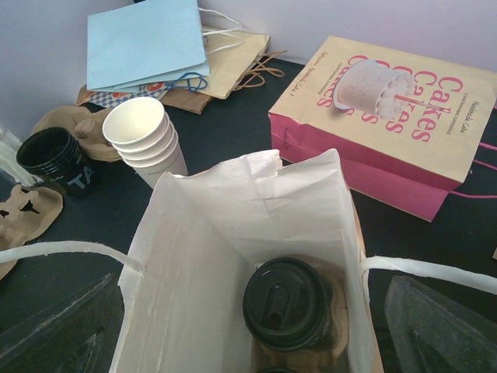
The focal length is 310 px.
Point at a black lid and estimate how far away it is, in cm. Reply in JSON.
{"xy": [287, 295], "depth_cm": 29.5}
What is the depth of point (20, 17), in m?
0.621
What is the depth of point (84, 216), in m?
0.532
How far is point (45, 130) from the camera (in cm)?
50.7
